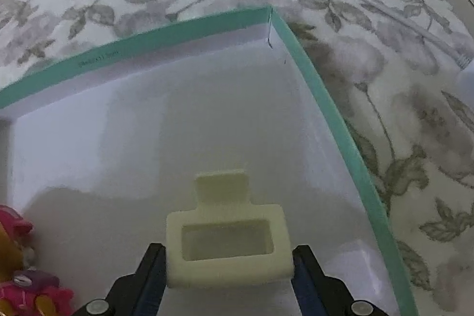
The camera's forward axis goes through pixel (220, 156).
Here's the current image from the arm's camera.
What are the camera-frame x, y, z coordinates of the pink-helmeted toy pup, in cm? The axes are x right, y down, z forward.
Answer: [-10.7, 4.7, 11.4]
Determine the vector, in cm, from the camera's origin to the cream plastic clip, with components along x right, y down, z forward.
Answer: [0.1, 3.0, 11.5]
